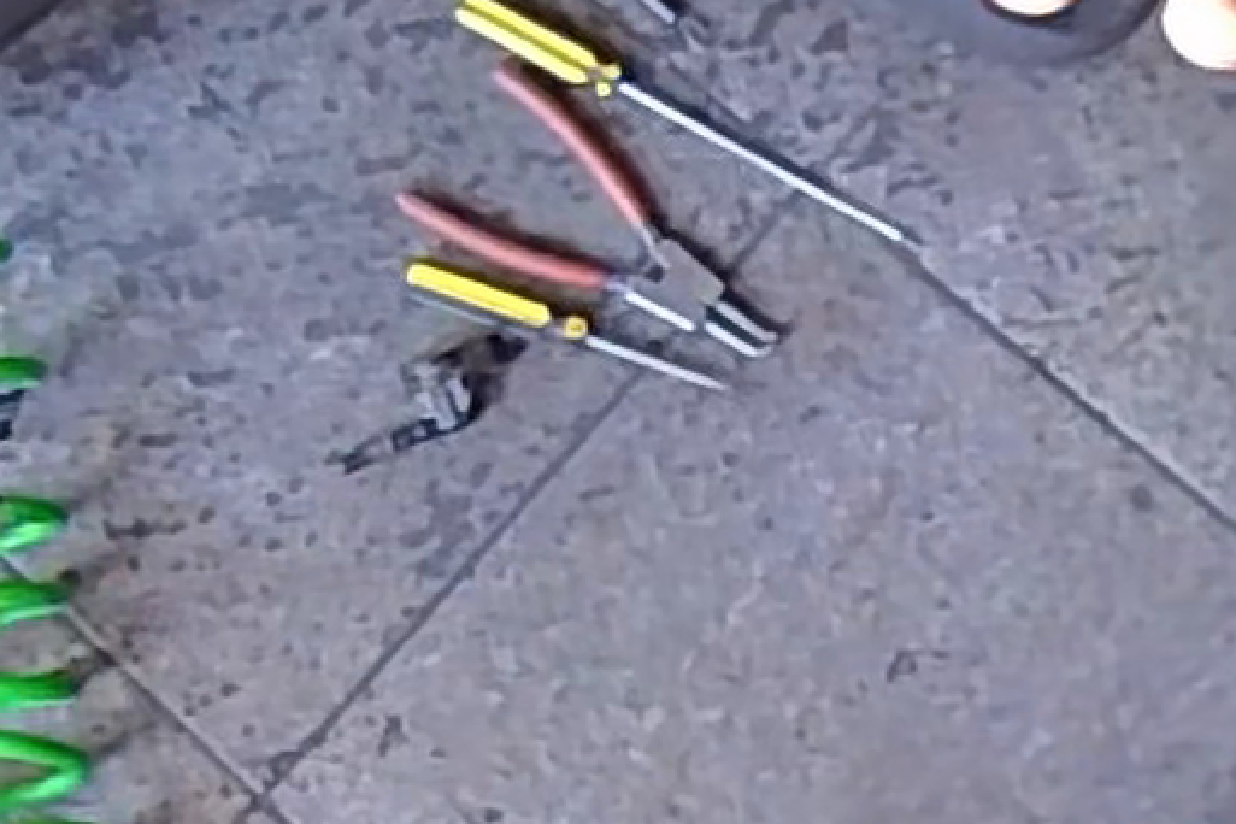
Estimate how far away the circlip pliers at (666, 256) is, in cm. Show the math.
Opposite edges: (398, 194), (780, 339)
True span across the view ≈ 14.8 cm
Span in the image = √((780 - 398)² + (339 - 194)²) = 409 px
Focal length ≈ 1900 px
Distance = focal length × true span / span in the image = 1900 × 14.8 / 409 = 68.8 cm
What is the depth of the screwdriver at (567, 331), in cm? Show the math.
Opposite edges: (405, 269), (728, 385)
True span across the view ≈ 12.3 cm
Span in the image = √((728 - 405)² + (385 - 269)²) = 343 px
Distance = focal length × true span / span in the image = 1900 × 12.3 / 343 = 68.1 cm
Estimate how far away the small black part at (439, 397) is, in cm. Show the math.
Opposite edges: (342, 471), (524, 343)
True span across the view ≈ 7.9 cm
Span in the image = √((524 - 342)² + (471 - 343)²) = 223 px
Distance = focal length × true span / span in the image = 1900 × 7.9 / 223 = 67.3 cm
